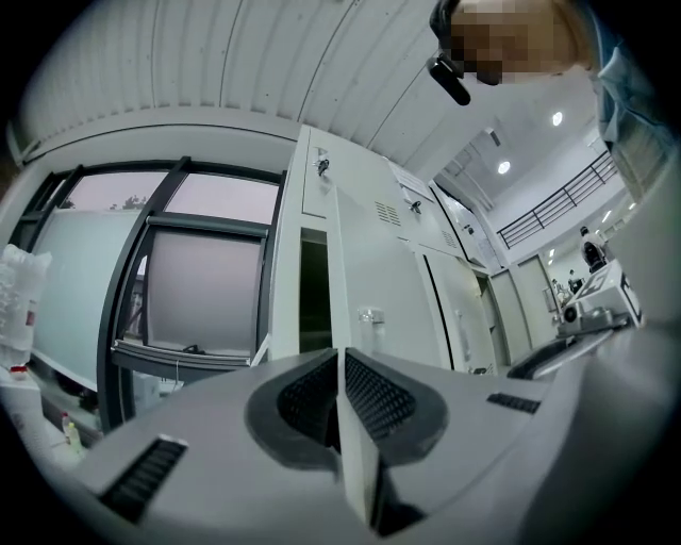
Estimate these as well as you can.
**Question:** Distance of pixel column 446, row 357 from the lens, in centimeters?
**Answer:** Approximately 25.8 cm.

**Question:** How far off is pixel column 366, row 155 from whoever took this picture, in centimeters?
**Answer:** About 49.3 cm from the camera.

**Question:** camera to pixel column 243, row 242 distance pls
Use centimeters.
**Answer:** 99.4 cm.

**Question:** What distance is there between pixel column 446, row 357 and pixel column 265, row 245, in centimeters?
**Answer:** Looks like 110.0 cm.

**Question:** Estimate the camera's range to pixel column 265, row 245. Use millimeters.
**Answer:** About 1016 mm.

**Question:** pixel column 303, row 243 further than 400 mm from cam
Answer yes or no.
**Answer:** No

